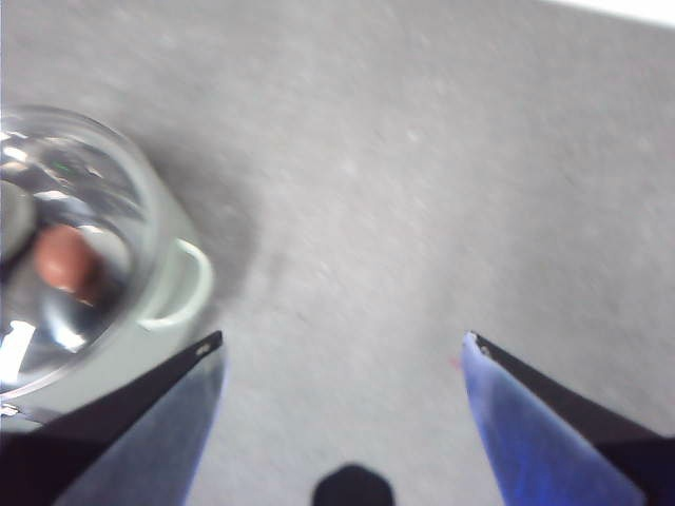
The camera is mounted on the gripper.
From this vantage point, how far off is the egg seen at (63, 259)?
1: 40.1 cm
2: 22.9 cm
Answer: 1
The spot at (642, 293) — depth?
1: 75.6 cm
2: 49.6 cm
Answer: 2
Is the camera more than 40 cm away from the spot at (381, 146)?
1: No
2: Yes
Answer: 2
How far into the scene is the spot at (650, 311), counting from the camera?
1: 27.6 cm
2: 15.6 cm
3: 48.9 cm
Answer: 3
Along the viewing direction, how far away is the spot at (657, 252)?
1: 22.2 cm
2: 78.7 cm
3: 33.8 cm
4: 51.6 cm
Answer: 4
From the camera's point of view, which is nearer: the spot at (219, 354) or the spot at (567, 239)?
1: the spot at (567, 239)
2: the spot at (219, 354)
Answer: 2
does the spot at (478, 143) exceed 20 cm in distance from the camera
1: Yes
2: No
Answer: 1
